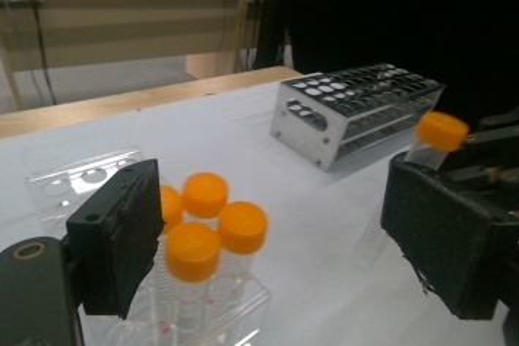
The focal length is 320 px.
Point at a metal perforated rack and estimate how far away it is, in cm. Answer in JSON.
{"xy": [348, 110], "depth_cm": 35.0}
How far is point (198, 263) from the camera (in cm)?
11.1
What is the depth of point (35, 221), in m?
0.27
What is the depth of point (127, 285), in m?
0.07
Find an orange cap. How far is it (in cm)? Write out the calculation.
Location: (243, 221)
Opposite edges: (242, 202), (242, 253)
Span in the image = 253 - 202 = 51 px
Physical span ≈ 2.2 cm
Distance from the camera = focal length * physical span / span in the image = 320 * 2.2 / 51 = 13.8 cm
